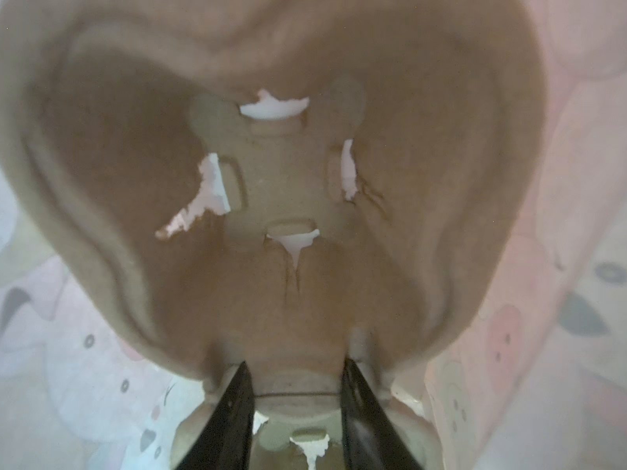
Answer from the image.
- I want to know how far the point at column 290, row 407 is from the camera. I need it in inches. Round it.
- 4 inches
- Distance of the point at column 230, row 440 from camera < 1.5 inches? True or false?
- false
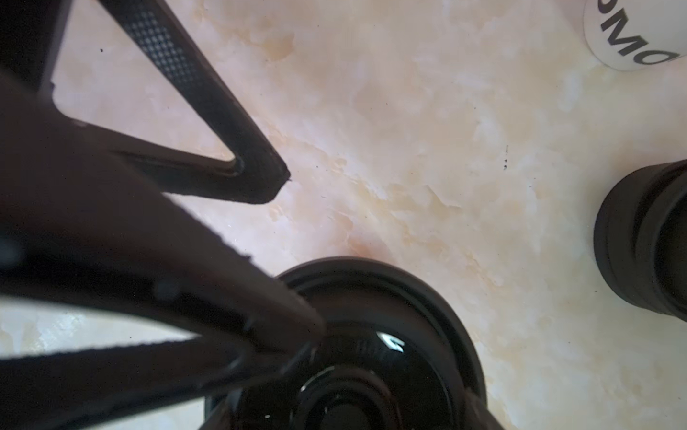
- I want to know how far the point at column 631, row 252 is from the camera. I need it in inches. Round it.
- 7 inches
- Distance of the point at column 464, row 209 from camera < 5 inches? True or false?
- false
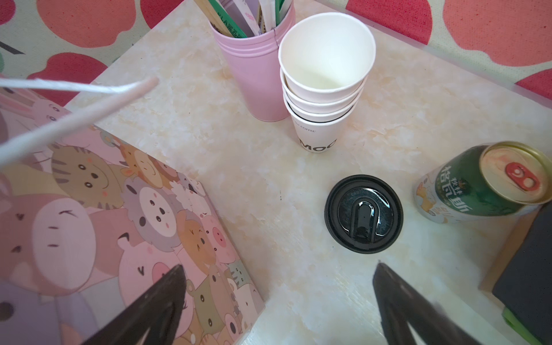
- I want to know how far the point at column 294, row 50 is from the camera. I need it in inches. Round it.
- 8 inches
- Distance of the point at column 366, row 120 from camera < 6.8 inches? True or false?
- false
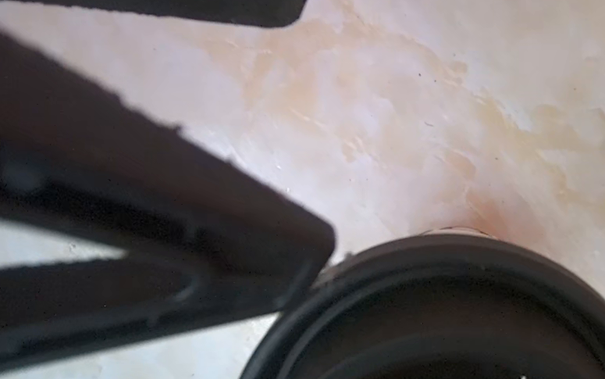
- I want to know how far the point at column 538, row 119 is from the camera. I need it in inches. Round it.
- 7 inches
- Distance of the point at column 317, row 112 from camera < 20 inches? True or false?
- true
